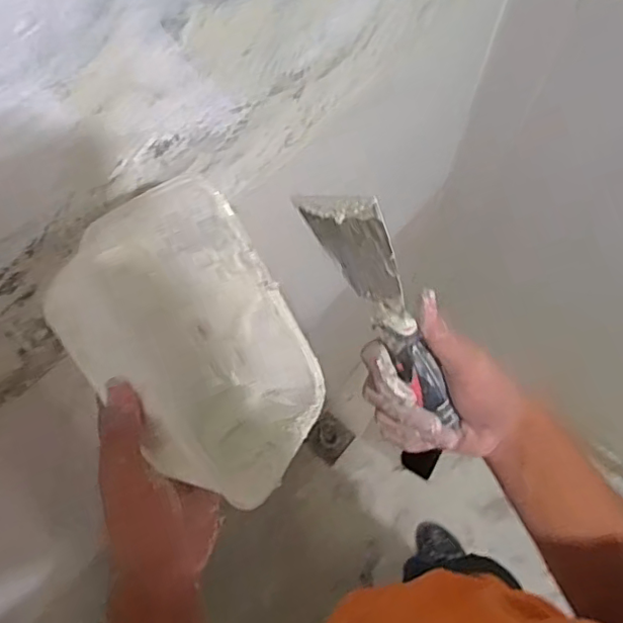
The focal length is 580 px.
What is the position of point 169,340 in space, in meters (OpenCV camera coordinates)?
(-0.096, 0.018, 0.400)

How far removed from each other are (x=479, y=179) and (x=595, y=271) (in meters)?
0.29

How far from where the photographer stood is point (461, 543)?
1422 millimetres

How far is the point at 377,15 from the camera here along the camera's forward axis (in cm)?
52.8

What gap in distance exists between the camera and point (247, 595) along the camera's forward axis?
4.511 feet

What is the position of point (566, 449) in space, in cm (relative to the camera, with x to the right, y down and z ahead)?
(18.5, 9.8, 42.5)

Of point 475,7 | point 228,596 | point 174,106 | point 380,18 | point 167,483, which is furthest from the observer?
point 228,596

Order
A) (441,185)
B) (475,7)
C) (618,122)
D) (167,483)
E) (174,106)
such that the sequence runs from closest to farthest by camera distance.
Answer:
(167,483) → (174,106) → (475,7) → (618,122) → (441,185)

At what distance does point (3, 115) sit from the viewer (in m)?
0.30

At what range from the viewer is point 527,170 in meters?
1.02

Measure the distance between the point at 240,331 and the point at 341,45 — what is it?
0.29 m

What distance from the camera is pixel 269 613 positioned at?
54.60 inches

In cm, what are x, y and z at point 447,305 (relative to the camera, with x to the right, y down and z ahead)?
(30.6, -1.6, 129.4)

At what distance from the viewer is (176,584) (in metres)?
0.37

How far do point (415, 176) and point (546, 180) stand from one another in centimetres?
23.5

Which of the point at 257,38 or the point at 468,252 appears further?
the point at 468,252

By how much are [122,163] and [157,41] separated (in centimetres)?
8.7

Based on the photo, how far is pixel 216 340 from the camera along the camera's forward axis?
1.336 ft

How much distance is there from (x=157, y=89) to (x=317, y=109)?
0.708 feet

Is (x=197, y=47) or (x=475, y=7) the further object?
(x=475, y=7)

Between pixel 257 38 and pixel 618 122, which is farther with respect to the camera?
pixel 618 122

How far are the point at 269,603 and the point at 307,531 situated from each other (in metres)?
0.17

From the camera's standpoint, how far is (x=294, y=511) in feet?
4.73
